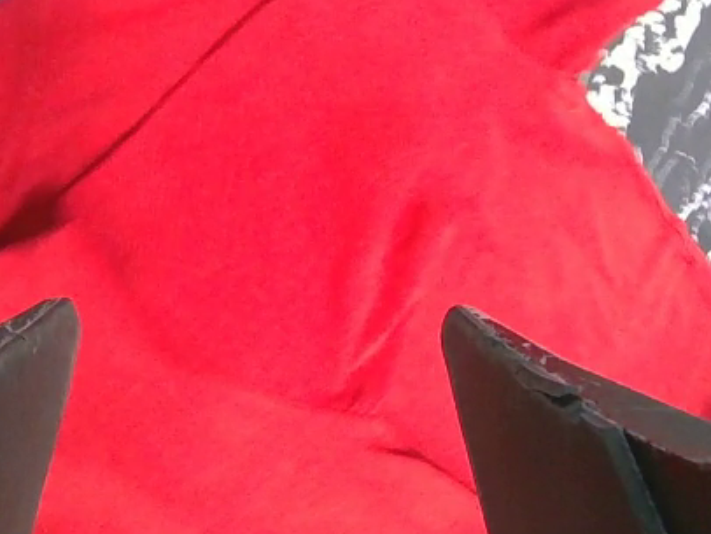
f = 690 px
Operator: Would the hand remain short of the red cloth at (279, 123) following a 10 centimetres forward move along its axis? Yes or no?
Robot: yes
